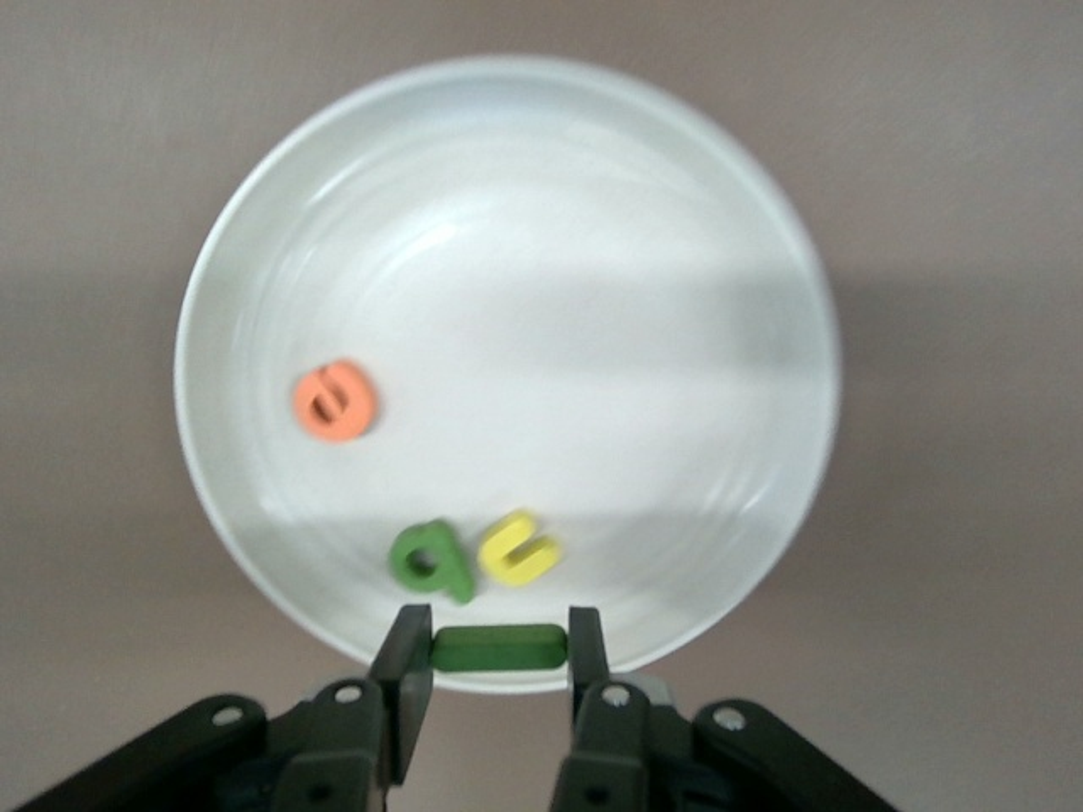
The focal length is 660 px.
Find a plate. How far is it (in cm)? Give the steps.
Location: (544, 252)
Opposite edges: (176, 349), (838, 374)
Size in the image = sqrt((838 - 176)^2 + (374 - 349)^2) = 662 px
Real size ≈ 19.3 cm
Distance from the camera = focal length * real size / size in the image = 660 * 19.3 / 662 = 19.2 cm
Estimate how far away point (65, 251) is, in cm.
20.6
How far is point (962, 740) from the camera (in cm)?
26.9
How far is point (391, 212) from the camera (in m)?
0.197
